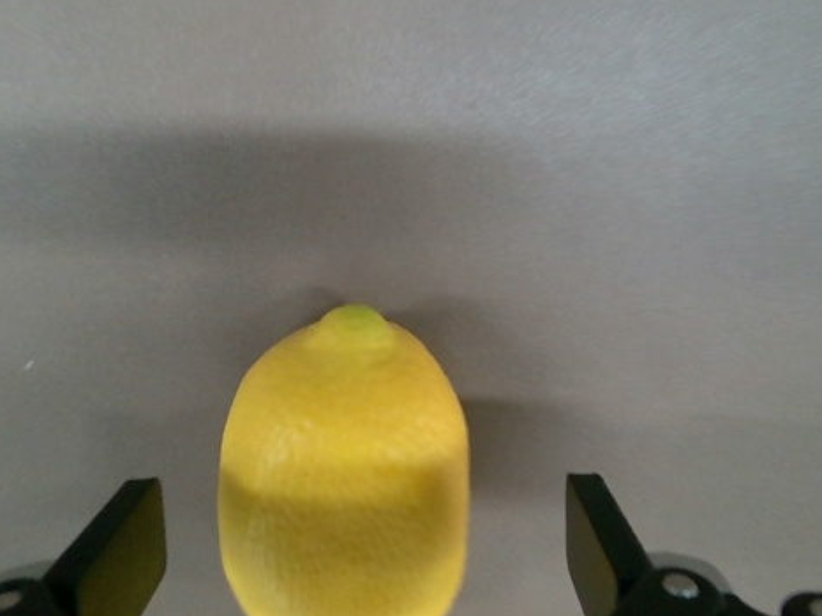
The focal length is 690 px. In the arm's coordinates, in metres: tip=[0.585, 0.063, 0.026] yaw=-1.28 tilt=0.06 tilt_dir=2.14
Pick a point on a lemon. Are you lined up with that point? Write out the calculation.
Lemon: at (344, 440)
Spot straight below the gripper: (365, 487)
Error right in the picture: about -0.002 m
Error up in the picture: about 0.022 m
Picture right, in the arm's axes = (cos(yaw), sin(yaw)) = (cos(-1.28), sin(-1.28)) = (0.287, -0.958)
Picture up, in the arm's axes = (-sin(yaw), cos(yaw)) = (0.958, 0.287)
Move = error right * picture right + error up * picture up = -0.002 * (0.287, -0.958) + 0.022 * (0.958, 0.287) = (0.021, 0.008) m
Goal = tip + move = (0.585, 0.063) + (0.021, 0.008) = (0.606, 0.071) m
Distance to move = sqrt(0.021^2 + 0.008^2) = 0.022 m
Lined up (within 0.02 m)? 0.022 >= 0.02, so no
